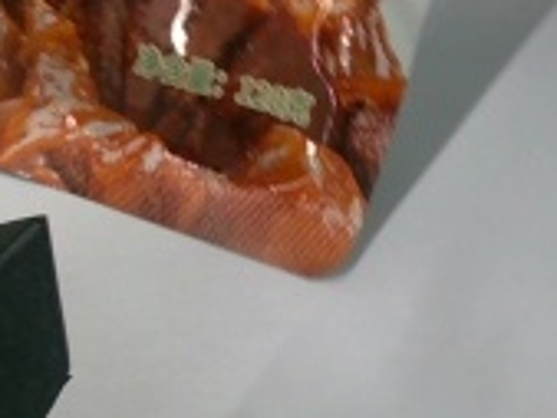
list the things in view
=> A shiny orange-red food package and a dark angular object that may be part of the gripper.
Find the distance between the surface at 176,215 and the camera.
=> roughly 171 mm
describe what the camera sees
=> The corner of a glossy orange-red food package with pale printed characters lies on a light grey-white surface, with a dark angular object at the left edge.
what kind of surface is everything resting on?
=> Plain light grey-white surface
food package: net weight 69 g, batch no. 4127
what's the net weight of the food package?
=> The food package's net weight is 69 g.
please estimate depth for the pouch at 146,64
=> roughly 189 mm
